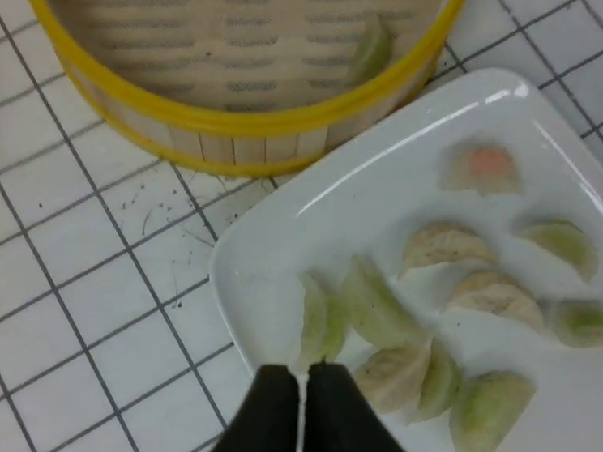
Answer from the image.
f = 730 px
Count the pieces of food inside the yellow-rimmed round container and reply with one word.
One
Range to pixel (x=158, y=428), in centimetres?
About 40.0 centimeters.
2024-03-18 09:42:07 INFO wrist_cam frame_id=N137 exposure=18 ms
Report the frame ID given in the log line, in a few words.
Frame ID N137
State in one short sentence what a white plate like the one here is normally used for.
It is normally used for holding or serving food.
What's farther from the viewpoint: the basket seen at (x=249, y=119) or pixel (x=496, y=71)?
pixel (x=496, y=71)
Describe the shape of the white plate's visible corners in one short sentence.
The plate's corners are rounded.
